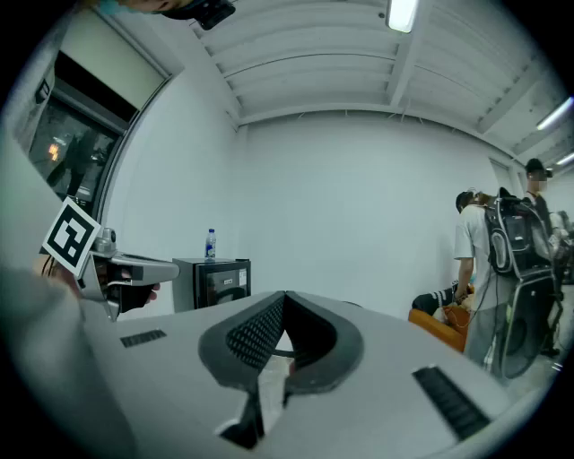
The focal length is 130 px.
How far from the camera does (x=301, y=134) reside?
4.774 ft

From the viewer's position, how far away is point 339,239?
1.136 m

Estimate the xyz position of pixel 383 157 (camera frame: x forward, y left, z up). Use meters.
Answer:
(1.185, -1.007, 0.731)

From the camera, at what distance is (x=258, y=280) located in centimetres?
123.5

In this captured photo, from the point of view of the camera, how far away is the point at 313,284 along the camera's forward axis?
1.112m

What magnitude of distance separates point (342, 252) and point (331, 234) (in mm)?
181

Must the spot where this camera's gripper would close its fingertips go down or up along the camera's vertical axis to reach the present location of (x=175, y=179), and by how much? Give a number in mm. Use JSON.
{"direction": "up", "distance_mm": 398}

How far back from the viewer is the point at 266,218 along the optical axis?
4.364 feet

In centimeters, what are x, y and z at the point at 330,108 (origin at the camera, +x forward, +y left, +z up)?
(135.5, -52.5, 147.1)

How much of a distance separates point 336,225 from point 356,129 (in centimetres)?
121.8

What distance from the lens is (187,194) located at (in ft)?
3.047

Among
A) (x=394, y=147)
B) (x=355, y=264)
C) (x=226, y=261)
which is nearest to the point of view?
(x=226, y=261)

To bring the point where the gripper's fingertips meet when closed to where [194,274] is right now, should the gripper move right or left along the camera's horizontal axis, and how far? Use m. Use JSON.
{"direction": "left", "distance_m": 0.462}

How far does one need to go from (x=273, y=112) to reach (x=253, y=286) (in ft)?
6.894

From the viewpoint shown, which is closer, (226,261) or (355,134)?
(226,261)

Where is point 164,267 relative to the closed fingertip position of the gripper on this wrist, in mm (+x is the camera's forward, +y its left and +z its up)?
(31, 156, -2)

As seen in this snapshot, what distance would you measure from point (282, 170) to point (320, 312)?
147.9 cm

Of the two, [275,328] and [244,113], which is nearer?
[275,328]

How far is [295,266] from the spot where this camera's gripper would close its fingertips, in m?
1.119

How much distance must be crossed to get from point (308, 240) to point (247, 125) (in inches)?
71.34

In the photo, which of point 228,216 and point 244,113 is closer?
point 228,216

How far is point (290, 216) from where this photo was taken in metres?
1.281

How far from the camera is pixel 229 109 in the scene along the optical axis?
135.2 cm

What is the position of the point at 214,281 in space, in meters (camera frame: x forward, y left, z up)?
(0.634, 0.386, -0.289)

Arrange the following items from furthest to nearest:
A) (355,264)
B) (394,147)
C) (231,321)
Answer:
(394,147) > (355,264) > (231,321)

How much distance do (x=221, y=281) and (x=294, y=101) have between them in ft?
6.891

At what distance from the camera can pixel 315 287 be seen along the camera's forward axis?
1105mm
